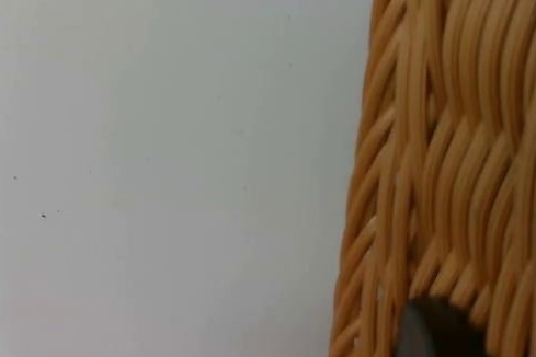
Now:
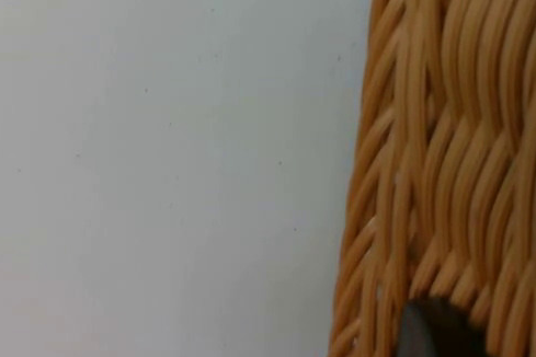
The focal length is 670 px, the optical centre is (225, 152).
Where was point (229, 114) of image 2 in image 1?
[306, 119]
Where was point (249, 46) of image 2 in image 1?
[329, 50]
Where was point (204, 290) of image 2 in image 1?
[272, 300]
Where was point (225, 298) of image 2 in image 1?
[293, 310]
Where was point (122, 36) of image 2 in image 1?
[204, 35]
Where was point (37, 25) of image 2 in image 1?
[123, 20]
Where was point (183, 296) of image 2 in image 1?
[251, 305]
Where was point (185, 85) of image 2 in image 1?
[264, 88]
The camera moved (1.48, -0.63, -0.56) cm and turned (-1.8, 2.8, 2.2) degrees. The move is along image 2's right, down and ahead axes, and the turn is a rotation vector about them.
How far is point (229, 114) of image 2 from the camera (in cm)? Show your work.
Match in image 1: (306, 119)
Lens distortion: small
Corrected for the turn = (306, 119) rotated by (1.8, -2.8, -2.2) degrees = (271, 96)
Parallax in x = 271 − 229 = 42 px
Pixels from centre = 271 − 225 = 46 px
Depth = (focal length × move right − pixels from centre × move ahead) / parallax = (670 × 1.48 − 46 × (-0.56)) / 42 = (991.6 − (-25.76)) / 42 = 1017.36 / 42 = 24.2 cm
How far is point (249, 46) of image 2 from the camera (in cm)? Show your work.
Match in image 1: (329, 50)
Lens distortion: small
Corrected for the turn = (329, 50) rotated by (1.8, -2.8, -2.2) degrees = (292, 26)
Parallax in x = 292 − 249 = 43 px
Pixels from centre = 292 − 225 = 67 px
Depth = (focal length × move right − pixels from centre × move ahead) / parallax = (670 × 1.48 − 67 × (-0.56)) / 43 = (991.6 − (-37.52)) / 43 = 1029.12 / 43 = 23.9 cm
